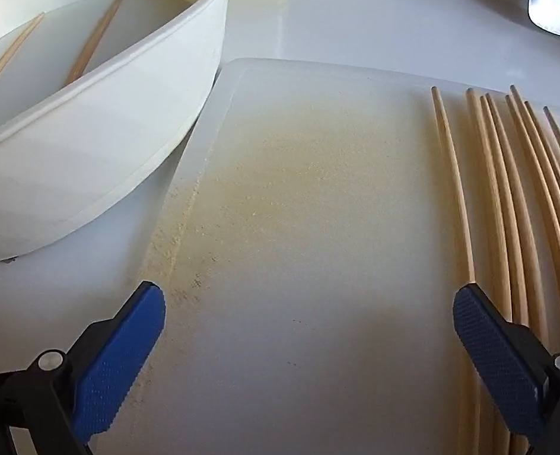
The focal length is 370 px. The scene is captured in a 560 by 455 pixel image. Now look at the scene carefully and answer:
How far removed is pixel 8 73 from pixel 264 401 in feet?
0.89

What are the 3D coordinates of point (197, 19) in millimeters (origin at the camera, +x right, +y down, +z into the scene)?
(-34, -80, 124)

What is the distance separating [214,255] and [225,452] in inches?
2.91

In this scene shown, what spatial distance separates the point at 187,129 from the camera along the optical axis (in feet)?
0.58

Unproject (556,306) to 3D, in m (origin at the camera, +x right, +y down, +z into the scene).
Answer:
(0.118, 0.039, 0.122)

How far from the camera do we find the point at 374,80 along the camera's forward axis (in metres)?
0.20

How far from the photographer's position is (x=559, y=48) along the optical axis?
0.912ft

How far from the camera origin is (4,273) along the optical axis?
14.4 cm

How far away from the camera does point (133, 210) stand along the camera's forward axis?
0.533 ft

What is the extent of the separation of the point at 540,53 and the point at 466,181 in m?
0.24

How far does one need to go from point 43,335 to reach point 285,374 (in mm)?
104

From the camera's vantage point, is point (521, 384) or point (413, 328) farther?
point (413, 328)

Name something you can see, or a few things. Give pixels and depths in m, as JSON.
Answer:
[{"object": "metal spatula", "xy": [559, 1], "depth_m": 0.259}, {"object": "white basin", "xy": [72, 166], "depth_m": 0.116}, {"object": "white cutting board", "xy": [310, 202], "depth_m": 0.154}]

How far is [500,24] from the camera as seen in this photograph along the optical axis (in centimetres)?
29.1

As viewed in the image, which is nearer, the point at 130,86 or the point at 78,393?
the point at 78,393

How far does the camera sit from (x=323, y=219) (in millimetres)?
149

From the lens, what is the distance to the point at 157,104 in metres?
0.13

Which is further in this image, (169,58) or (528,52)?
(528,52)
